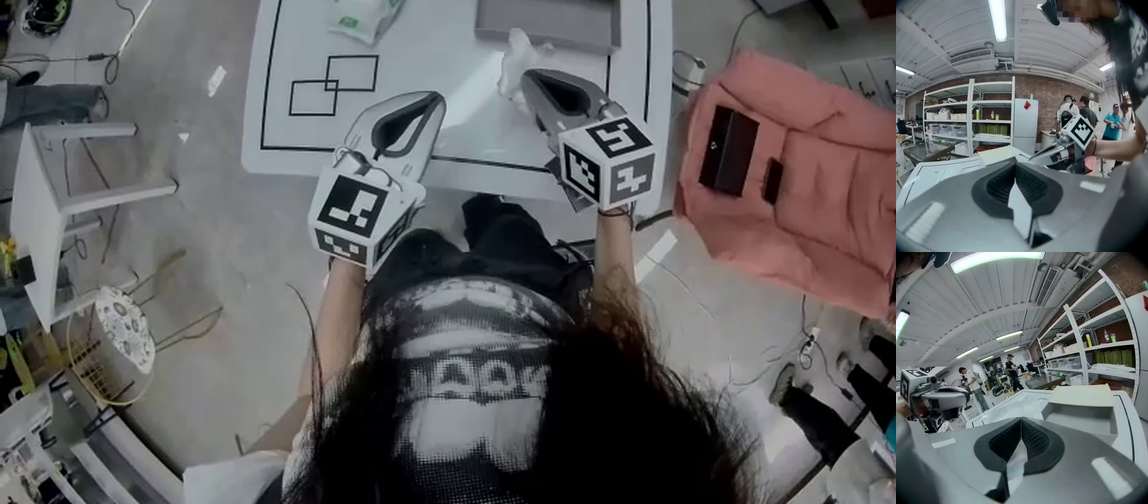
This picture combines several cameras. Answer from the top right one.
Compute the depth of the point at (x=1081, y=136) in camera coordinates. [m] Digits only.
0.16
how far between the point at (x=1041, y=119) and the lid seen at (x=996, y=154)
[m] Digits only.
2.10
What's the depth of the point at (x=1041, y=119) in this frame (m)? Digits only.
2.34
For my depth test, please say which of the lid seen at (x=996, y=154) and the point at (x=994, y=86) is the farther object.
point at (x=994, y=86)
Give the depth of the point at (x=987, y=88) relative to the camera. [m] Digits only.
1.69
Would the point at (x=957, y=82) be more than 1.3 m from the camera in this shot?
yes
